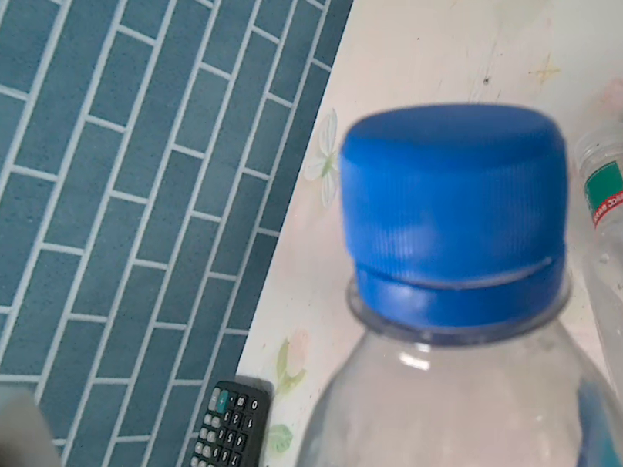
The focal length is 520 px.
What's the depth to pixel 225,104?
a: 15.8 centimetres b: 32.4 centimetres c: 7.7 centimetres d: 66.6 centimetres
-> d
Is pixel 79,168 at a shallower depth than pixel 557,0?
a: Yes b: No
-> b
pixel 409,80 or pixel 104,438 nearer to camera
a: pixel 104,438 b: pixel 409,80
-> b
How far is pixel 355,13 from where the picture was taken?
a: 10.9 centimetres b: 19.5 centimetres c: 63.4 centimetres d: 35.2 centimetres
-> c
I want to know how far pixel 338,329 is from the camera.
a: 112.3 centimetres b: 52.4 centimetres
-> b
